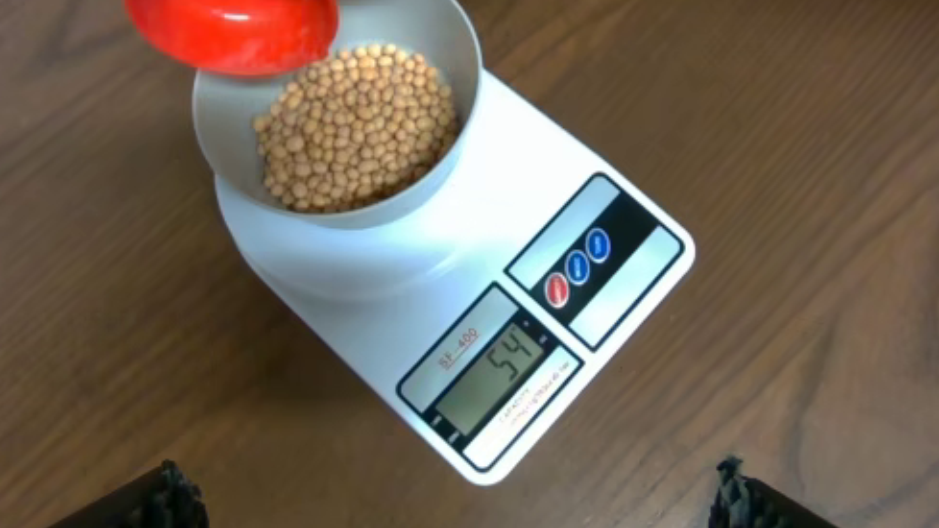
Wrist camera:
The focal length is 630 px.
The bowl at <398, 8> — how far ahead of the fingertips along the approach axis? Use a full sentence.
In the pointing direction, the distance still to close between the jaws and the bowl at <398, 8> is 9 inches.
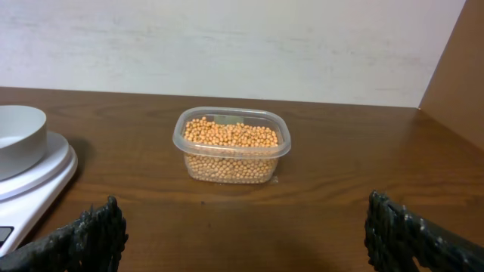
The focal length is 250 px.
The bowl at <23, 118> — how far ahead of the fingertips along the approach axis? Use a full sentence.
In the pointing direction, the distance still to close between the jaws and the bowl at <23, 118> is 9 inches.
